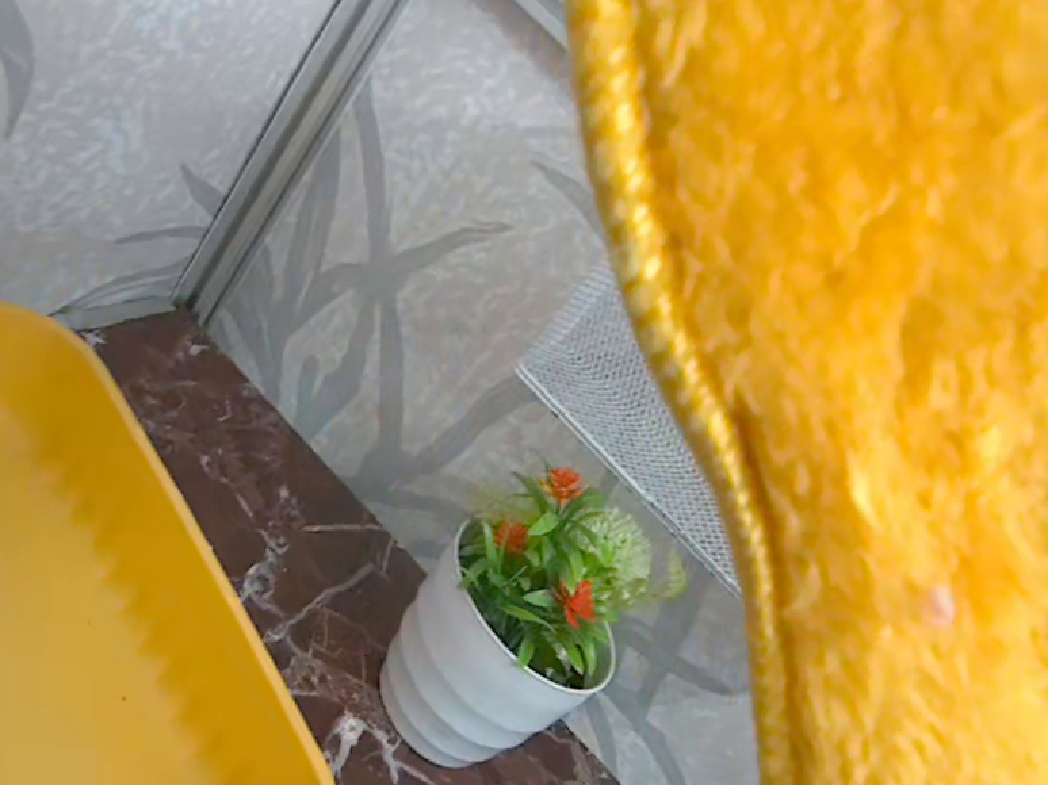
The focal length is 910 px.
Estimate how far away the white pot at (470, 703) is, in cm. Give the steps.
Actual size ≈ 10.9 cm
Edges: (406, 613), (549, 726)
Apparent size = √((549 − 406)² + (726 − 613)²) = 182 px
Distance = focal length × actual size ÷ apparent size = 910 × 10.9 ÷ 182 = 54.5 cm
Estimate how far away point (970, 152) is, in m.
0.09
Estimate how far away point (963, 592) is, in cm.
9.9
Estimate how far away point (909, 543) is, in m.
0.10
